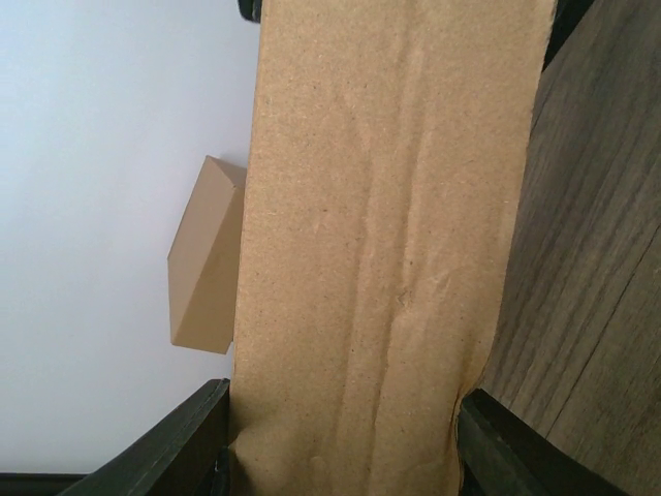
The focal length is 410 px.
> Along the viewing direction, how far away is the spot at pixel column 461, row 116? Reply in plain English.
The spot at pixel column 461, row 116 appears at a camera distance of 7.2 cm.
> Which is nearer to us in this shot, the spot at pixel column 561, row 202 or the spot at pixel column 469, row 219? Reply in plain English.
Comparing the spot at pixel column 561, row 202 and the spot at pixel column 469, row 219, the smaller distance from the camera belongs to the spot at pixel column 469, row 219.
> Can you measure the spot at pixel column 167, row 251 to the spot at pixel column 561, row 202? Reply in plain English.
As the crow flies, the spot at pixel column 167, row 251 to the spot at pixel column 561, row 202 is 57.7 cm.
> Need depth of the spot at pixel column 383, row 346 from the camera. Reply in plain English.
The estimated depth of the spot at pixel column 383, row 346 from the camera is 7.8 cm.
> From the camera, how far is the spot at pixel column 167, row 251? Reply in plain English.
The spot at pixel column 167, row 251 has a depth from the camera of 66.6 cm.
